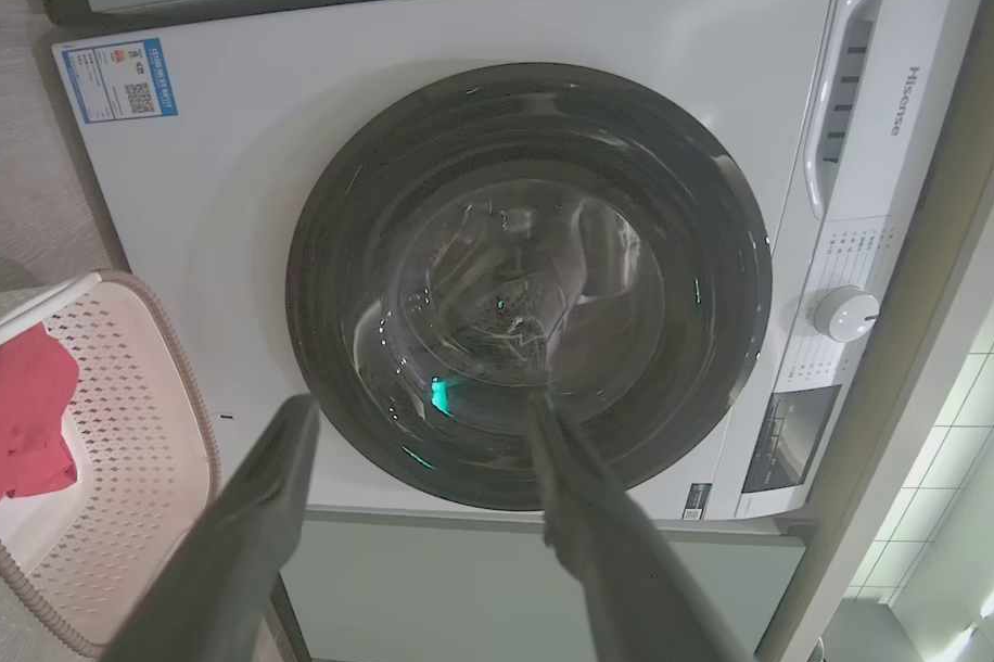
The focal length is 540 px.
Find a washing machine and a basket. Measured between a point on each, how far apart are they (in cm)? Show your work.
Washing machine: pixel (476, 200), depth ≈ 53.5 cm
Basket: pixel (47, 563), depth ≈ 49.9 cm
Offset in the image plane ≈ 54.4 cm
Depth offset = 53.5 − 49.9 = 3.6 cm
Total distance = √(offset in the image plane² + depth offset²) = √(54.4² + 3.6²) = 54.5 cm
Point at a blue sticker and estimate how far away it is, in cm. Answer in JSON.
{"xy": [119, 75], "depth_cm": 50.8}
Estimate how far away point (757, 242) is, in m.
0.463
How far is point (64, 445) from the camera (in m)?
0.534
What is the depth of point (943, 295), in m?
0.506
